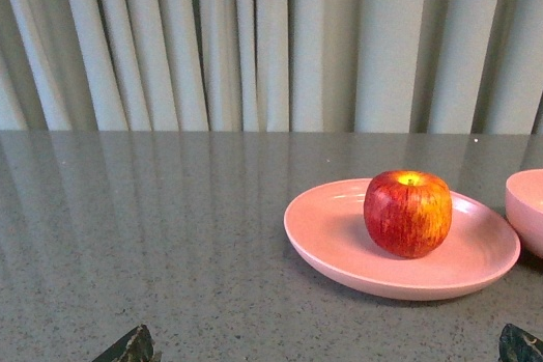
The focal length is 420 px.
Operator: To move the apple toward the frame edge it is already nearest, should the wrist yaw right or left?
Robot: left
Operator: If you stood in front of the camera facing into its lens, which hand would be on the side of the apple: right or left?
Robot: left
